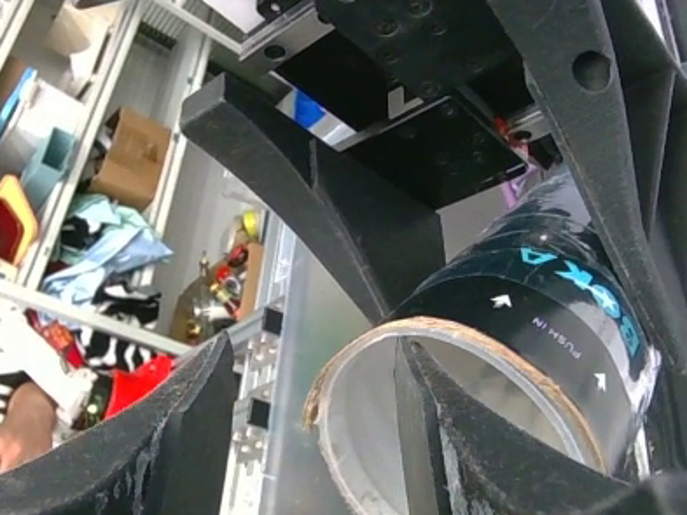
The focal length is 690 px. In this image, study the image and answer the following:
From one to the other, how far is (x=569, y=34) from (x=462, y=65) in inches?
1.65

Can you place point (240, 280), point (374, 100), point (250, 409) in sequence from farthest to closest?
point (240, 280)
point (250, 409)
point (374, 100)

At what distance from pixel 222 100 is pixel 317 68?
0.114ft

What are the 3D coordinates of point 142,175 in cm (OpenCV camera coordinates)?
(-67.1, -27.4, 229.1)

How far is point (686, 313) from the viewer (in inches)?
6.87

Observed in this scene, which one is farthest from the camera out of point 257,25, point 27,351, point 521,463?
point 27,351

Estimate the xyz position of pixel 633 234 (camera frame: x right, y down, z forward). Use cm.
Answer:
(6.8, -0.5, 16.0)

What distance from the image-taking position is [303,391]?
2.440 ft

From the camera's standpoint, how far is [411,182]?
233mm

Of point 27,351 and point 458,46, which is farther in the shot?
point 27,351

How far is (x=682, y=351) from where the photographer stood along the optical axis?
0.17 metres

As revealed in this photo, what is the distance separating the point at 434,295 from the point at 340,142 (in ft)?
0.28

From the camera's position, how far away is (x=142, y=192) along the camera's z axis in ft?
7.40

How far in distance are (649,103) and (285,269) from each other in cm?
73.1

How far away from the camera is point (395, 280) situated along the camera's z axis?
210 millimetres

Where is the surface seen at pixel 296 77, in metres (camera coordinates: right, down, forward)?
(-0.014, -0.054, 0.205)

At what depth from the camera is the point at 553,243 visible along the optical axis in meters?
0.17

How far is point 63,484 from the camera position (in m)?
0.07

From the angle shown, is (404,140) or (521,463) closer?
(521,463)

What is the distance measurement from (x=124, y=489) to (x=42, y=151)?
2.25 m

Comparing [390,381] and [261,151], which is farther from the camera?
[261,151]

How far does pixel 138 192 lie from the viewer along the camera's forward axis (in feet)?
7.37

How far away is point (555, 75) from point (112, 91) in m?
2.69
